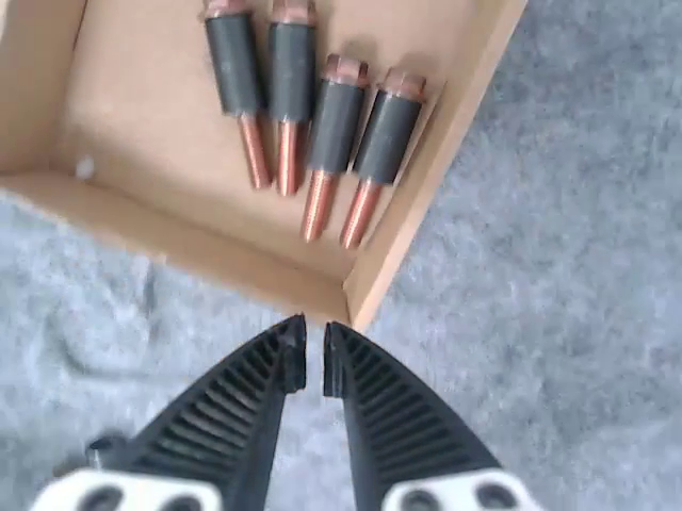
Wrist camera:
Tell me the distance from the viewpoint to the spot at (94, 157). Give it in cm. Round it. 20 cm
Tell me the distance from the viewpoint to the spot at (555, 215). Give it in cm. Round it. 21 cm
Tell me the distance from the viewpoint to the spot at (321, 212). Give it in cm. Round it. 20 cm
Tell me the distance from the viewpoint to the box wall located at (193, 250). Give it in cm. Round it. 19 cm
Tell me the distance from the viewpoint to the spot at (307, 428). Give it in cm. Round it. 23 cm
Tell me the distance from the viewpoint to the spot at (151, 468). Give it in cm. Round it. 8 cm
